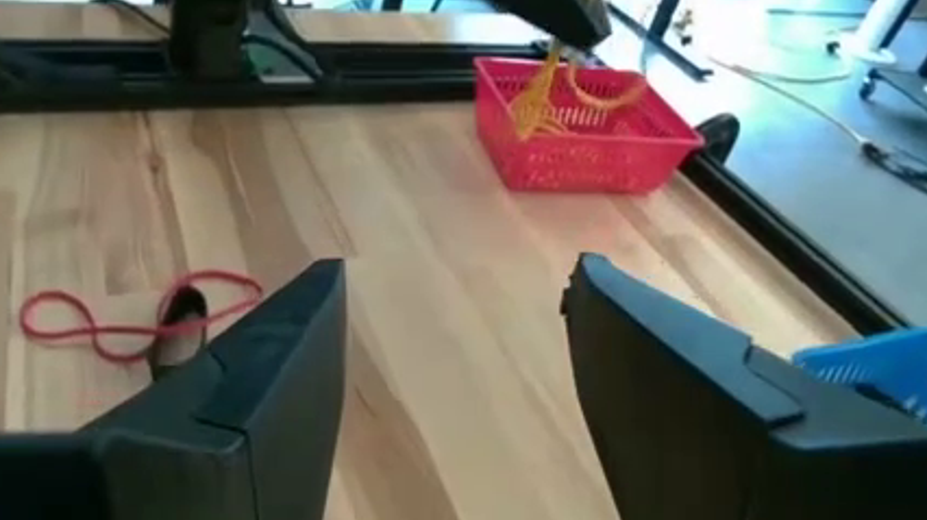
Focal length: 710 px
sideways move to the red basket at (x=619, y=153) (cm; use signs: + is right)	14.8
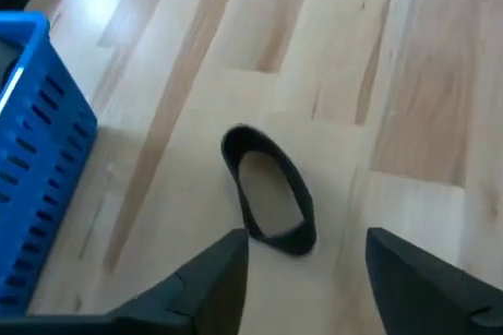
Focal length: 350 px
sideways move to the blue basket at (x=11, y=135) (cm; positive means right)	-10.6
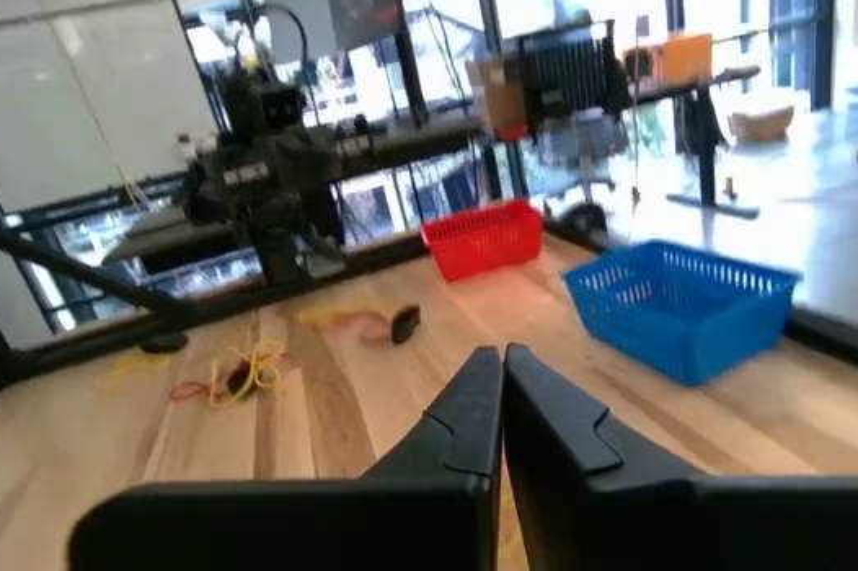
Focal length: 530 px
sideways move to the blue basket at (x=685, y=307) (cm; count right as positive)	19.4
